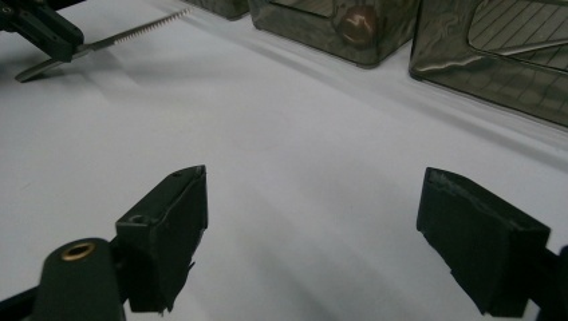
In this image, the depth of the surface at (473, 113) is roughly 6.9 in.
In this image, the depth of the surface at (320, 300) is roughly 4.8 in.
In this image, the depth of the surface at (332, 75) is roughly 8.8 in.
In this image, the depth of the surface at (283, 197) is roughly 6.2 in.
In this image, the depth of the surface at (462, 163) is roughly 6.0 in.
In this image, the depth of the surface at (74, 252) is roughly 2.4 in.
